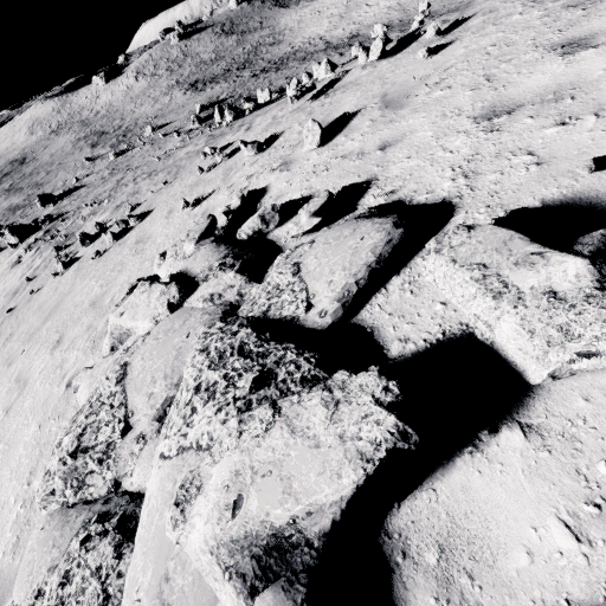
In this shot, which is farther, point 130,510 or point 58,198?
point 58,198

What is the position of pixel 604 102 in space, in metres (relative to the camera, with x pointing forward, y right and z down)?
(3.35, 2.49, -1.66)

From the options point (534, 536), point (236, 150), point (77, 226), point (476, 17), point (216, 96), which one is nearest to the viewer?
point (534, 536)

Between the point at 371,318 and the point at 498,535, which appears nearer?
the point at 498,535

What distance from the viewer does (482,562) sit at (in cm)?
172

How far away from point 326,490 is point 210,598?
2.98ft

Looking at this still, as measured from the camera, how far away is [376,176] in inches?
188

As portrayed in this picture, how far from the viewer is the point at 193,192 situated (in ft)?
32.1

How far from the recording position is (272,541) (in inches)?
78.7

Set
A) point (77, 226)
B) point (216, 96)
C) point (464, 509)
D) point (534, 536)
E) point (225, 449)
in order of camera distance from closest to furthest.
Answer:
1. point (534, 536)
2. point (464, 509)
3. point (225, 449)
4. point (77, 226)
5. point (216, 96)

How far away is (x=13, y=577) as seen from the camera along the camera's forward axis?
371cm

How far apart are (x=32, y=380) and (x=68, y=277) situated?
5.43 metres

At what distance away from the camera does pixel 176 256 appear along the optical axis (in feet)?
19.7

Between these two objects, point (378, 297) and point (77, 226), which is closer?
point (378, 297)

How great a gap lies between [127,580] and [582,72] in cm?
575

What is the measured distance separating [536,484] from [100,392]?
4210mm

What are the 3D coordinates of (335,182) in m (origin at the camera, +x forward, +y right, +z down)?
(5.33, 0.43, -1.65)

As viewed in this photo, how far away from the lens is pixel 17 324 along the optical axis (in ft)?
35.9

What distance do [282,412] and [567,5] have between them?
6.13m

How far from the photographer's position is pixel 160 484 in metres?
2.78

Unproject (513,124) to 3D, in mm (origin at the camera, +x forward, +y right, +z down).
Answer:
(3881, 2037, -1728)

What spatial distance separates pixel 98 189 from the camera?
96.3 feet

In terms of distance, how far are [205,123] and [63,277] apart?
3302 cm
